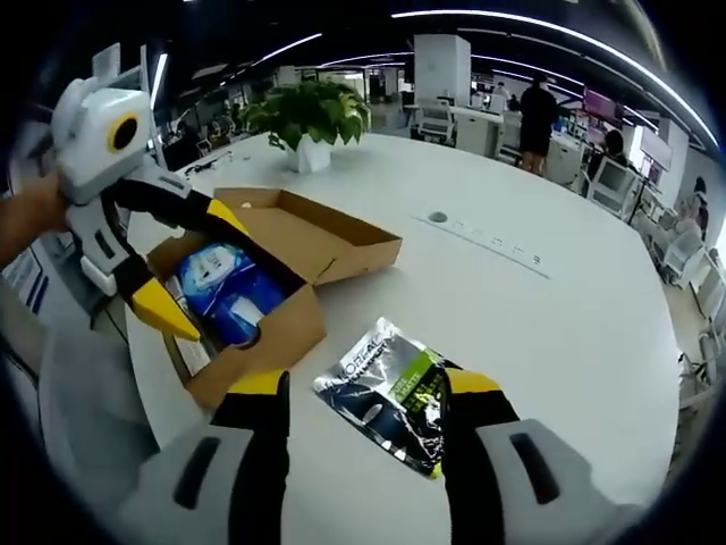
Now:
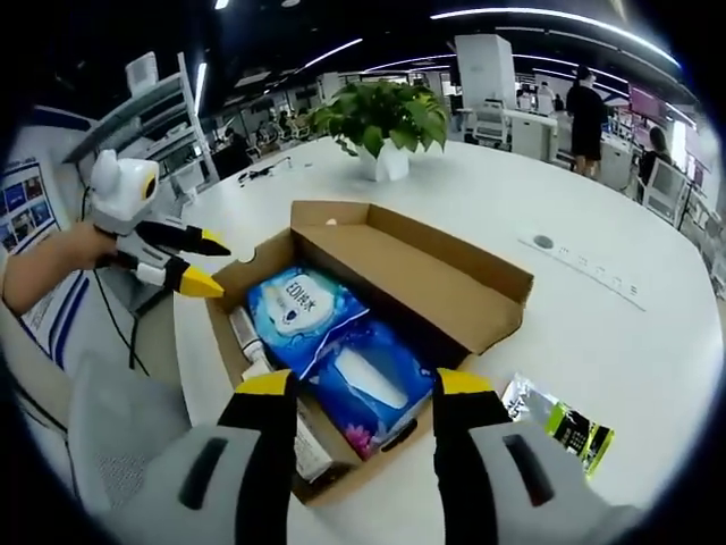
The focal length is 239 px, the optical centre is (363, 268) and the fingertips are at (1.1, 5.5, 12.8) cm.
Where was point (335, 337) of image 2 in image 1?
[230, 284]
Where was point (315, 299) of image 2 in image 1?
[223, 261]
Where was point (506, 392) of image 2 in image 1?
[366, 334]
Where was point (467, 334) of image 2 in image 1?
[311, 272]
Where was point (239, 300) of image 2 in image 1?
[173, 270]
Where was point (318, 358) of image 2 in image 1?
[216, 299]
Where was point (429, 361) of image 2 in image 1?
[287, 294]
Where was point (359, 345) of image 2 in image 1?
[245, 289]
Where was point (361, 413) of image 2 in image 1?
[235, 331]
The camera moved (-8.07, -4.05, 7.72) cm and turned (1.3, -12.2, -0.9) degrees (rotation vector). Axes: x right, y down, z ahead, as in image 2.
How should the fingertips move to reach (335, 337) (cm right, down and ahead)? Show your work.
In image 1: (230, 284)
Lens distortion: significant, but it mostly cancels in the depth
Without the rotation = (230, 284) rotated by (-1.3, 12.2, 0.9) degrees = (290, 286)
Parallax in y = 286 - 337 = -51 px
Pixels from centre = 286 - 268 = 18 px
Depth = (focal length * move down - pixels from centre * move ahead) / parallax = (239 * (-4.05) - 18 * 7.72) / (-51) = (-967.95 - 138.96) / (-51) = -1106.91 / (-51) = 21.7 cm
Right of the camera: about -2.6 cm
Down from the camera: about 6.6 cm
Offset = (right, down, depth) - fingertips = (-2.6, 6.6, 21.7) - (1.1, 5.5, 12.8) = (-3.7, 1.1, 8.9) cm
Between the fingers? no
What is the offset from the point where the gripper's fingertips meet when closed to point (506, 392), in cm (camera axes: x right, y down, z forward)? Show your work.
In image 1: (366, 334)
Lens distortion: too large to triangulate
Depth by eye: about 18.6 cm
Right of the camera: about 14.5 cm
Down from the camera: about 12.5 cm
Offset = (right, down, depth) - fingertips = (14.5, 12.5, 18.6) - (1.1, 5.5, 12.8) = (13.4, 7.0, 5.8) cm
Between the fingers? no
